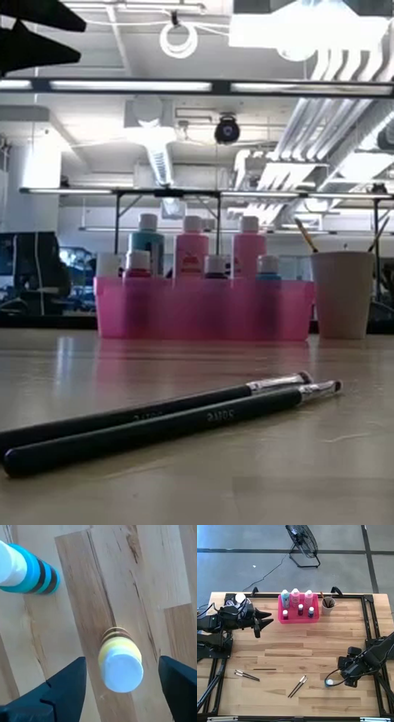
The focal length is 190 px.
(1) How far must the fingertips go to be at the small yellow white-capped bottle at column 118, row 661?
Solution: 0.4 inches
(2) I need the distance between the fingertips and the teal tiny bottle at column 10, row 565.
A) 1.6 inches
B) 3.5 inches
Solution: B
